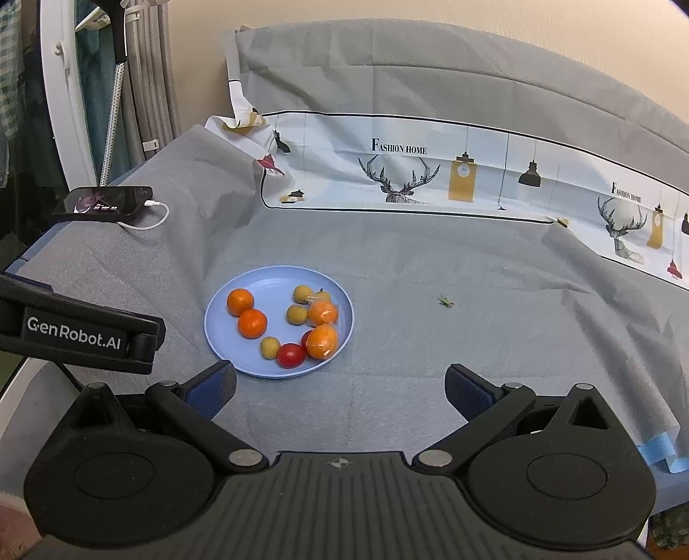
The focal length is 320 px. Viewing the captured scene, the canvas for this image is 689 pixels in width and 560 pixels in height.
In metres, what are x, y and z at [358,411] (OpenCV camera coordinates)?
(0.019, 0.137, 0.343)

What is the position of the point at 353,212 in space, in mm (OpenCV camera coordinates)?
(24, -158, 657)

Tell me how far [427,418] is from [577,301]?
373 mm

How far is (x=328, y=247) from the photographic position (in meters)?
0.568

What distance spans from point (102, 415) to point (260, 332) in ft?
1.090

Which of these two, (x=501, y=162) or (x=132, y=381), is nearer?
(x=132, y=381)

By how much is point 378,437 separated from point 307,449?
7.6 cm

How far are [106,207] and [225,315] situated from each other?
0.231 meters

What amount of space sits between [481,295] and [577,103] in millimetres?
549

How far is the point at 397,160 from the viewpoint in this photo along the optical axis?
689 millimetres

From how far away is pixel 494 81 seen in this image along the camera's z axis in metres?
0.542

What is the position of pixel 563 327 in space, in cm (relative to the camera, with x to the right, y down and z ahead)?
(35.8, 6.3, 43.0)

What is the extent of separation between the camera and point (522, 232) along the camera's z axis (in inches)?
23.54

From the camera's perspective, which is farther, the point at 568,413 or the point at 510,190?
the point at 510,190

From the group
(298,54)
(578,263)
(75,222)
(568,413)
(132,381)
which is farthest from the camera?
(298,54)

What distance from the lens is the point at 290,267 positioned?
48.2 cm

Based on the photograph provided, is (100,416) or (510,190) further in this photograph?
(510,190)

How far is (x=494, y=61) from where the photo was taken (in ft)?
1.710

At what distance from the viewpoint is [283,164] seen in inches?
28.06

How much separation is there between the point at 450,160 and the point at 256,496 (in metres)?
0.747

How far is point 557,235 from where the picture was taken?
0.567 metres

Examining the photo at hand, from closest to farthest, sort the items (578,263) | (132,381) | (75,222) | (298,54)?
(132,381)
(75,222)
(578,263)
(298,54)

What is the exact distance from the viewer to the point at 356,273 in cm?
52.0
